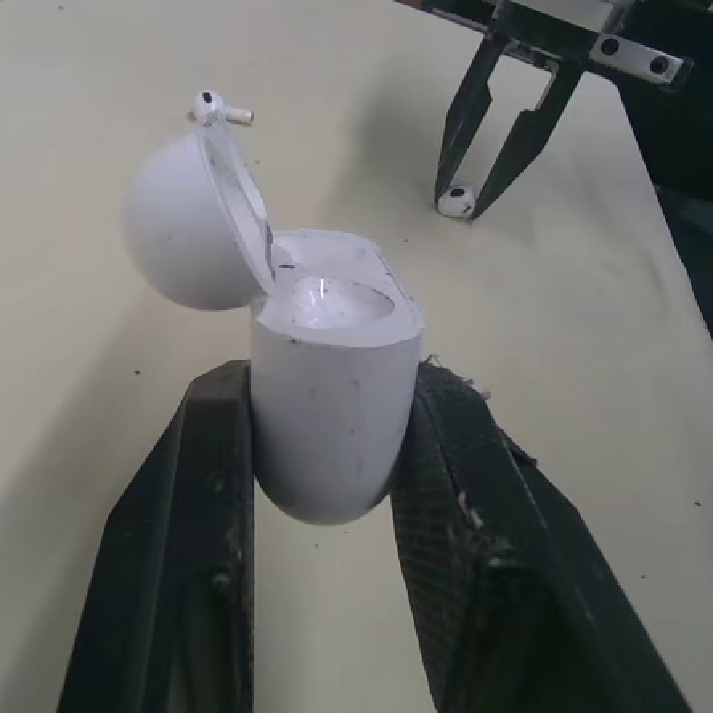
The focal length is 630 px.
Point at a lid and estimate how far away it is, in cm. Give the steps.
Pixel: (196, 230)
Opposite edges: (160, 148), (234, 307)
Span in the image = sqrt((234 - 160)**2 + (307 - 148)**2) = 175 px
Actual span ~ 2.2 cm
Distance = focal length * actual span / span in the image = 630 * 2.2 / 175 = 7.9 cm
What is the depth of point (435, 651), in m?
0.069
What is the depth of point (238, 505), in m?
0.063
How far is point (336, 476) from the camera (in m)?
0.074
